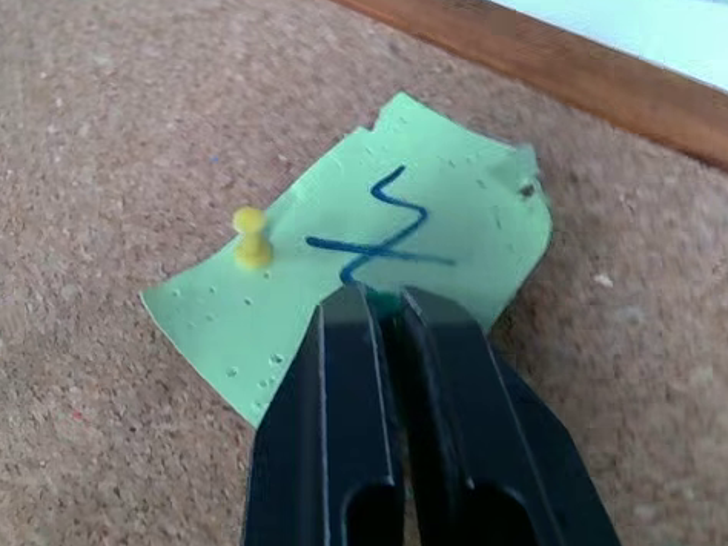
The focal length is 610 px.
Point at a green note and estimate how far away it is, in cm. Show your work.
Pixel: (443, 227)
Edges: (216, 388), (527, 146)
Apparent size = √((527 - 216)² + (388 - 146)²) = 394 px
Actual size ≈ 8.0 cm
Depth = focal length × actual size / apparent size = 610 × 8.0 / 394 = 12.4 cm
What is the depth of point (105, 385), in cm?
11.3
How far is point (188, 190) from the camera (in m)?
0.133
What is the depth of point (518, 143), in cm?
12.7
